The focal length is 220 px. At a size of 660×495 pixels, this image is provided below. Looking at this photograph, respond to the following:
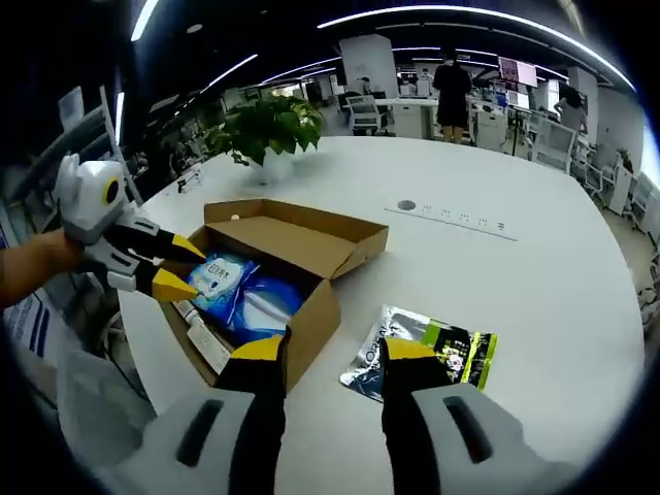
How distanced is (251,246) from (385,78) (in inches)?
223.11

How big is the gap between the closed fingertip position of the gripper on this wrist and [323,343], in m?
0.13

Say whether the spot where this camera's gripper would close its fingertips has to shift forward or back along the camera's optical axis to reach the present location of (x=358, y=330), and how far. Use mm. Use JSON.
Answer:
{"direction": "forward", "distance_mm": 126}

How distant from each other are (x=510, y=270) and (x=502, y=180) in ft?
1.22

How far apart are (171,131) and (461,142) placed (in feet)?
22.28

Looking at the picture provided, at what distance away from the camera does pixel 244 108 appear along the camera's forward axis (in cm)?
48.0

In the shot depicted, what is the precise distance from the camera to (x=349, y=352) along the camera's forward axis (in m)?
0.23

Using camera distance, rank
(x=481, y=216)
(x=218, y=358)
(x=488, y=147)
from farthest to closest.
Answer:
(x=488, y=147) → (x=481, y=216) → (x=218, y=358)

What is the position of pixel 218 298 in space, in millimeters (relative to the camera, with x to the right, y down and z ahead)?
(-164, 80, 281)

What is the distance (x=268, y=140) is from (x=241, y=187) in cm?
25.2

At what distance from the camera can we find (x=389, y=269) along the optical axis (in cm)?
31.9

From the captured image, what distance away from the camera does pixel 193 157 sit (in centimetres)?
474.2

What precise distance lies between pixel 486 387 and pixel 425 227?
294mm

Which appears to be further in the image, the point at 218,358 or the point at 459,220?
the point at 459,220

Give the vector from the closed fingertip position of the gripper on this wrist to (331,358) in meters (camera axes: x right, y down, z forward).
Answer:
(-0.010, 0.080, 0.103)

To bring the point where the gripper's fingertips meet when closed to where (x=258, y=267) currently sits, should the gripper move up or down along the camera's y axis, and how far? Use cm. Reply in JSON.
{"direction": "up", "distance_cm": 2.3}

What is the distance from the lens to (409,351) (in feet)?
0.28

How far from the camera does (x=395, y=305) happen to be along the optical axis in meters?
0.27

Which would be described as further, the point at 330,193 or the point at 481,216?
the point at 330,193

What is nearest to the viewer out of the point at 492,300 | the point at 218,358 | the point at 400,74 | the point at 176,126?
the point at 218,358

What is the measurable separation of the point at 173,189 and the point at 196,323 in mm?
1301

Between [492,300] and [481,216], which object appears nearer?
[492,300]

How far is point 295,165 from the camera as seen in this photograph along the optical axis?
2.597 ft

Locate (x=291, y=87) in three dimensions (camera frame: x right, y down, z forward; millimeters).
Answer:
(-1091, -4369, 4855)

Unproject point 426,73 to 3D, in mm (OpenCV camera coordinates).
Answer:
(2351, -4165, 3716)

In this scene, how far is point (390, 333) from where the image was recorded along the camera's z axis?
23.9 cm

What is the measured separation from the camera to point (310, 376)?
216 mm
